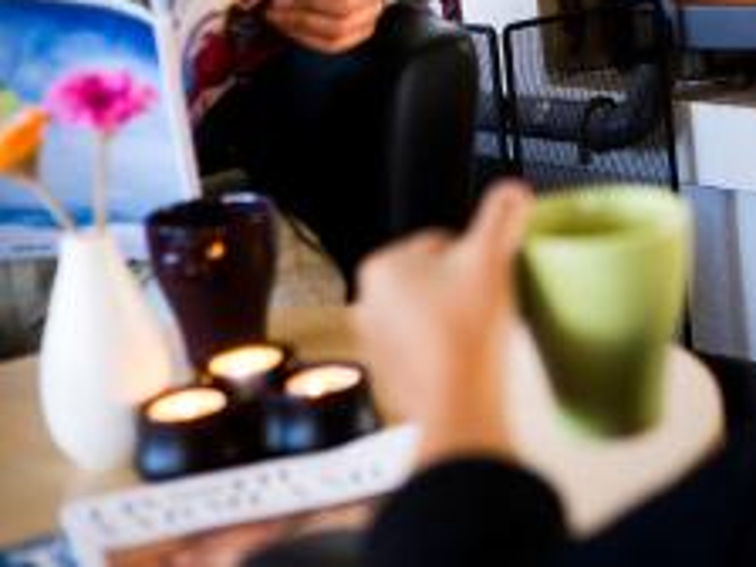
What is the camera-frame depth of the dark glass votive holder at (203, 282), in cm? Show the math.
Opposite edges: (201, 196), (200, 371)
Actual size parallel to the image plane ≈ 11.6 cm
Apparent size = sqrt((201 - 200)^2 + (371 - 196)^2) = 175 px
Focal length ≈ 3690 px
Distance = focal length * actual size / apparent size = 3690 * 11.6 / 175 = 244.6 cm
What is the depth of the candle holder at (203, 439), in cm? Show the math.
Opposite edges: (136, 436), (255, 436)
Actual size parallel to the image plane ≈ 7.7 cm
Apparent size = 255 - 136 = 119 px
Distance = focal length * actual size / apparent size = 3690 * 7.7 / 119 = 238.8 cm
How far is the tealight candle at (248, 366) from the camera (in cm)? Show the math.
Opposite edges: (204, 378), (292, 363)
Actual size parallel to the image plane ≈ 5.8 cm
Apparent size = sqrt((292 - 204)^2 + (378 - 363)^2) = 89 px
Distance = focal length * actual size / apparent size = 3690 * 5.8 / 89 = 240.5 cm
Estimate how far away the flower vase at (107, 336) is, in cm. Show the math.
Opposite edges: (104, 227), (102, 473)
Actual size parallel to the image plane ≈ 16.0 cm
Apparent size = sqrt((104 - 102)^2 + (473 - 227)^2) = 246 px
Distance = focal length * actual size / apparent size = 3690 * 16.0 / 246 = 240.0 cm
